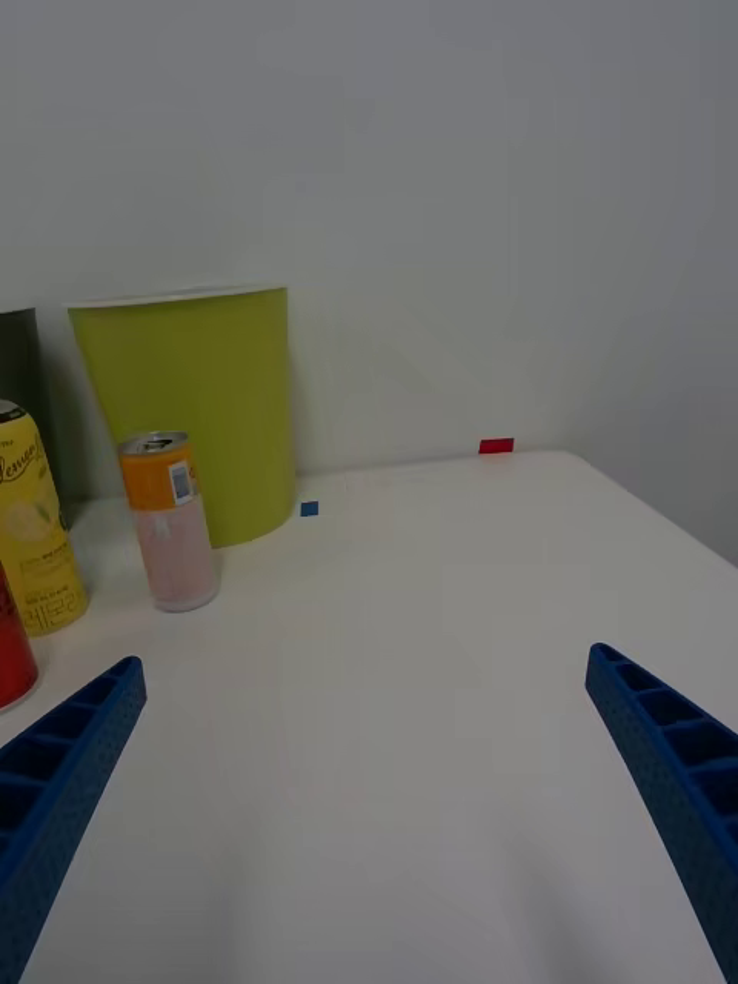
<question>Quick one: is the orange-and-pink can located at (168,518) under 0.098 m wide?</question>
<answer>yes</answer>
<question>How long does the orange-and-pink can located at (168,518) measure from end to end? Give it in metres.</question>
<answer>0.141 m</answer>
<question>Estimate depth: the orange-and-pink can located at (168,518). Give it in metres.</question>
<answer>0.440 m</answer>
